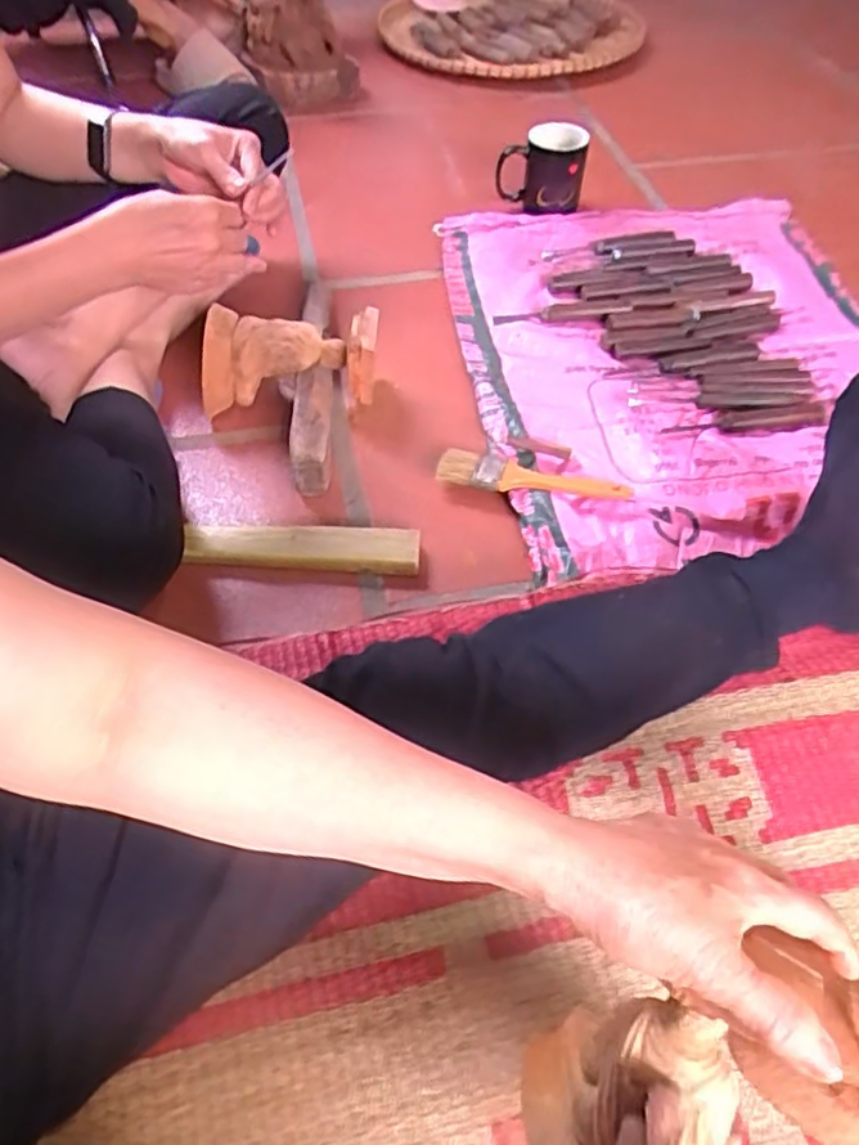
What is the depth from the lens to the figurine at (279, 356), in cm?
77.2
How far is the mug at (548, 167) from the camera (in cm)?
99.8
